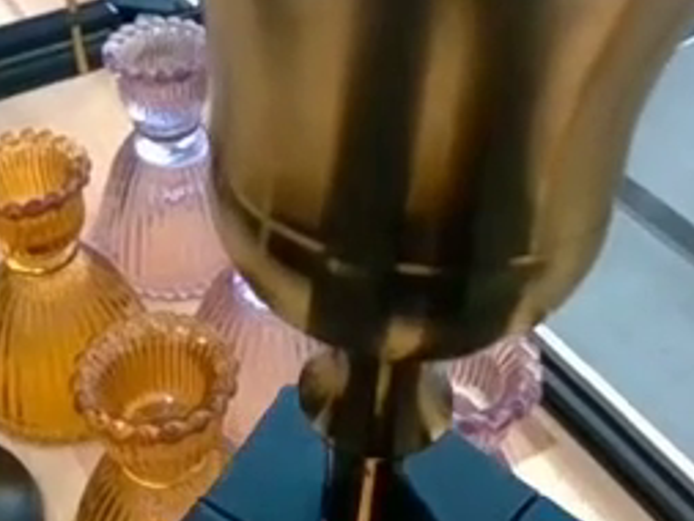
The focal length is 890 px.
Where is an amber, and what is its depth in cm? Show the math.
Pixel: (61, 297)
Opposite edges: (41, 132), (62, 438)
Size in the image = sqrt((62 - 41)^2 + (438 - 132)^2) = 307 px
Actual size: about 10.0 cm
Depth = focal length * actual size / size in the image = 890 * 10.0 / 307 = 29.0 cm
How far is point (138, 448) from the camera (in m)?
0.20
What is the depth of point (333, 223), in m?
0.07
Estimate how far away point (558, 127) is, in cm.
6.2
